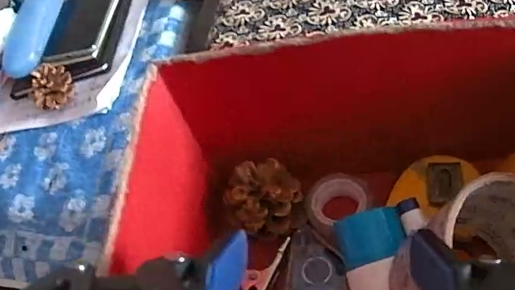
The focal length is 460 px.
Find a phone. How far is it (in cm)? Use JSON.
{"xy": [97, 13], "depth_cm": 47.0}
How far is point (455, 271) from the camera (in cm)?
10.3
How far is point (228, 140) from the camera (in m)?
0.273
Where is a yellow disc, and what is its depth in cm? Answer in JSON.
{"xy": [433, 179], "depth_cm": 28.0}
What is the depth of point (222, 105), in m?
0.249
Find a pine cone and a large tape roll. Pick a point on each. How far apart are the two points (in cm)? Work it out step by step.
Pine cone: at (263, 197), depth ~ 27.0 cm
Large tape roll: at (513, 216), depth ~ 22.9 cm
Gap across the image ~ 13.9 cm
Depth gap = 27.0 - 22.9 = 4.1 cm
Straight-line distance = sqrt(gap across the image**2 + depth gap**2) = sqrt(13.9**2 + 4.1**2) = 14.5 cm
